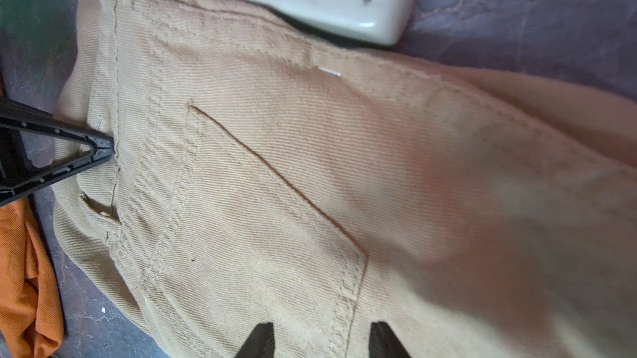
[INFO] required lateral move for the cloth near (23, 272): Left.
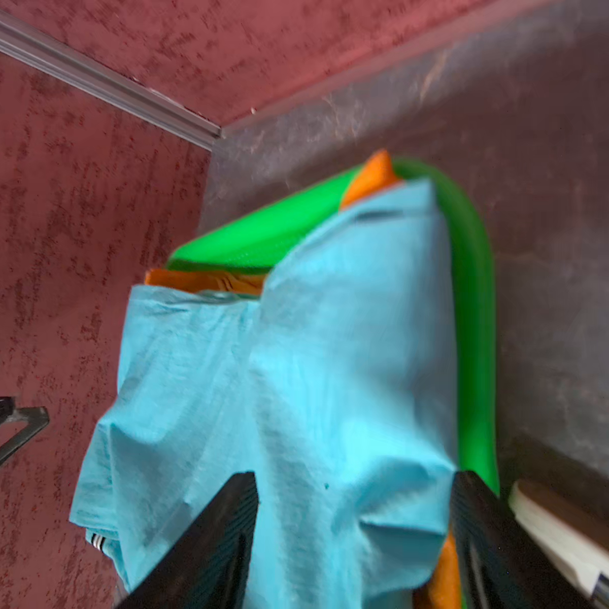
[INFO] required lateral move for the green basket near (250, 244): Left.
